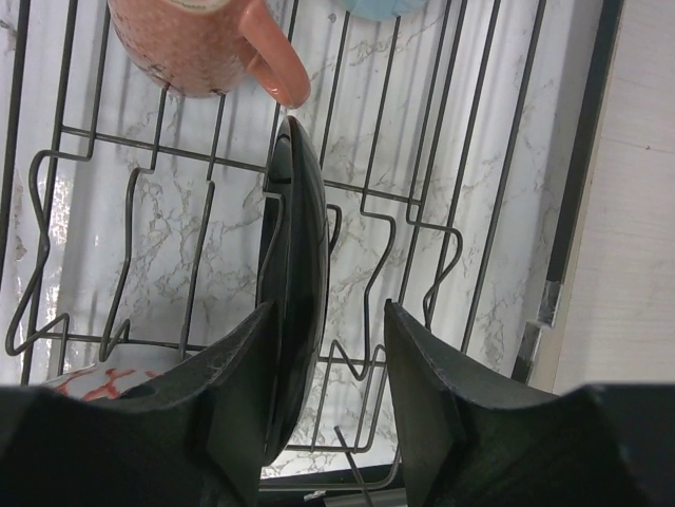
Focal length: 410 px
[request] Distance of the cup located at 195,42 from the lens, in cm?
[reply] Around 15.3 centimetres.
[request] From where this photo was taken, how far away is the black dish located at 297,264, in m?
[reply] Around 0.129 metres.
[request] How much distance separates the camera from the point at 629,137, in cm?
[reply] Around 25.1 centimetres.
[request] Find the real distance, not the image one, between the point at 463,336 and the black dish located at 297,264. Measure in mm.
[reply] Around 225 millimetres.
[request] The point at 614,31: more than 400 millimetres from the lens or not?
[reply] No.
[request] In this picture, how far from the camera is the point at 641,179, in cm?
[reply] Around 25.8 centimetres.
